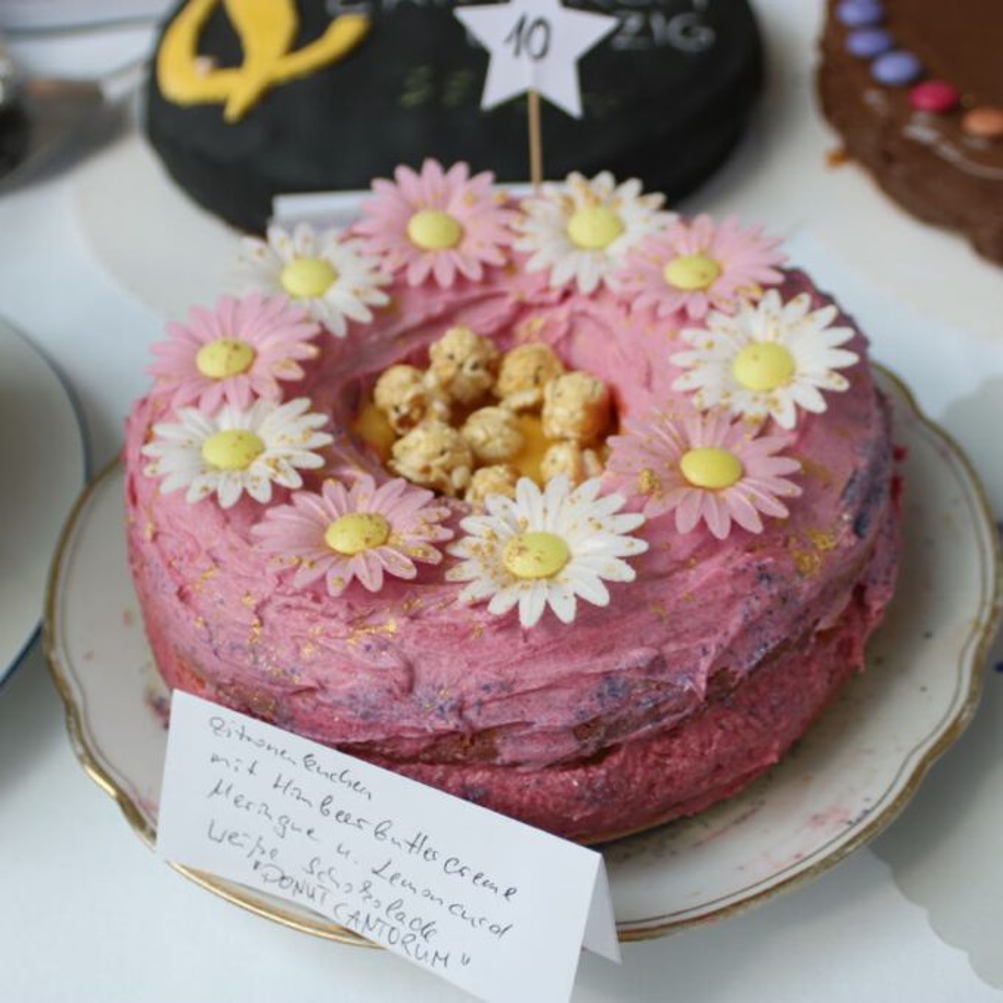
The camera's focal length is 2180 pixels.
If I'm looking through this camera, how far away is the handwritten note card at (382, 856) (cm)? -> 65.3 cm.
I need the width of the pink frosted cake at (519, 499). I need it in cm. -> 24.7 cm.
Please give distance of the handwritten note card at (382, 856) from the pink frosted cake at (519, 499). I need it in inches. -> 4.7 in.
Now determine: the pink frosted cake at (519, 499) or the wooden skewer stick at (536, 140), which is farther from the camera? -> The wooden skewer stick.
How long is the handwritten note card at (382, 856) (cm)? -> 14.6 cm.
